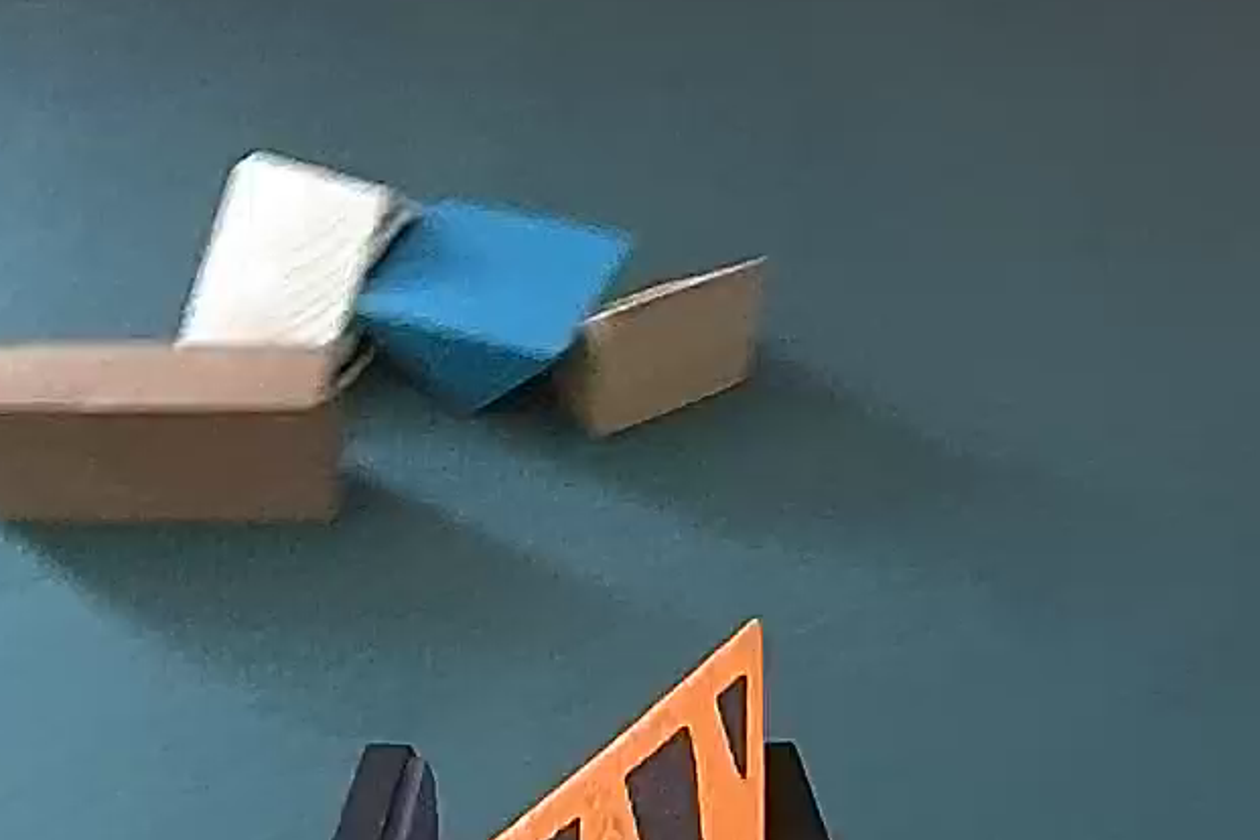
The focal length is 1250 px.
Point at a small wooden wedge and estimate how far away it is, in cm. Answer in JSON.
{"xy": [668, 347], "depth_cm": 19.9}
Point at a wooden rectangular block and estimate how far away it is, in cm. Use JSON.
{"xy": [151, 431], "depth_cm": 17.1}
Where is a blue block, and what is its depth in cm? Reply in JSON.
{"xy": [494, 297], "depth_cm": 19.6}
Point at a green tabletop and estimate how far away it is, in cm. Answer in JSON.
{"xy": [991, 165], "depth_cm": 26.9}
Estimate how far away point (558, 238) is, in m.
0.20
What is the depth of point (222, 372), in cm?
17.2
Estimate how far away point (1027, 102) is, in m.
0.29
